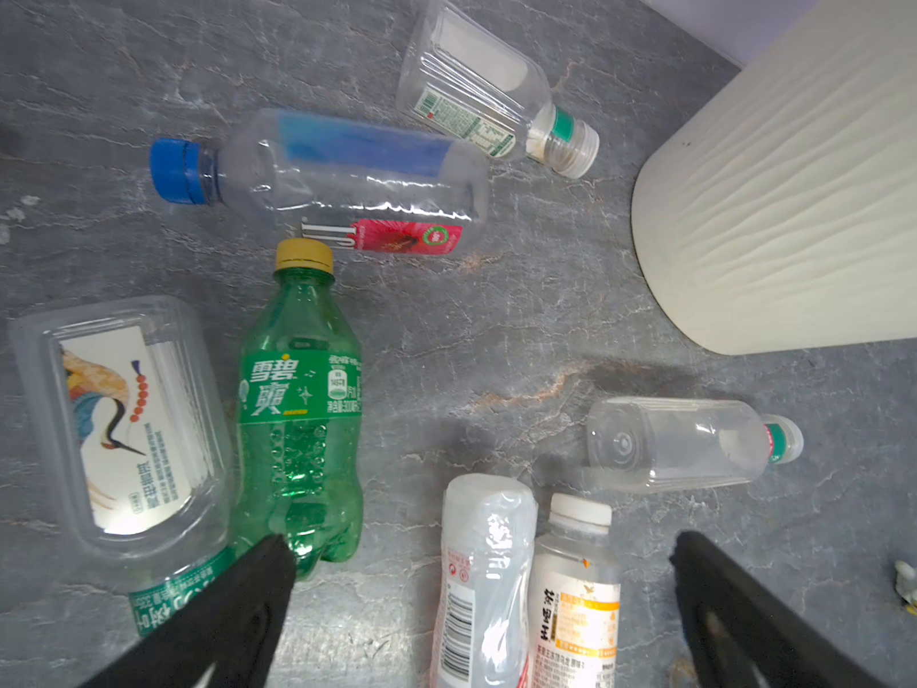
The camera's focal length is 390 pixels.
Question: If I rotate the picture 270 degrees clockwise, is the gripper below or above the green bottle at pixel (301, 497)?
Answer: Above

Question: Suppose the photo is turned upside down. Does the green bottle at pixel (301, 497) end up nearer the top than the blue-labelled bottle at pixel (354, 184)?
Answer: Yes

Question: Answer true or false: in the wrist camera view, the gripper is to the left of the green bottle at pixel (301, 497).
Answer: False

